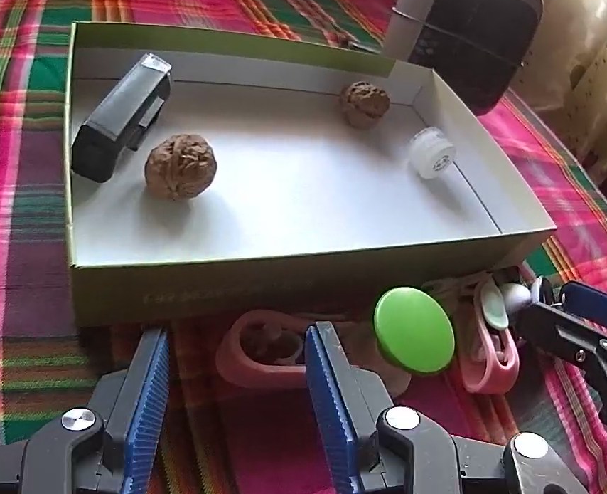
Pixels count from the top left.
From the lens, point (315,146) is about 9 inches away.
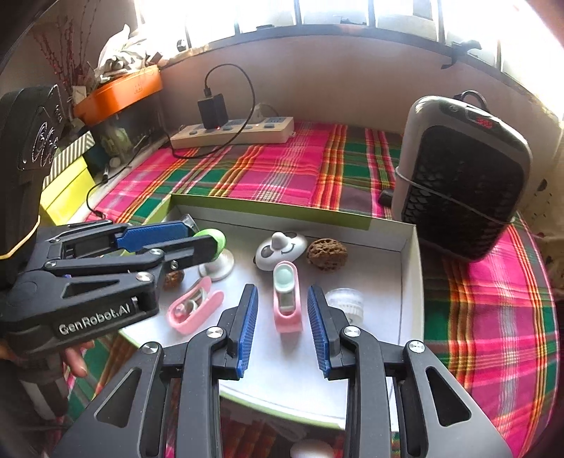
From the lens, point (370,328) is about 5 inches away.
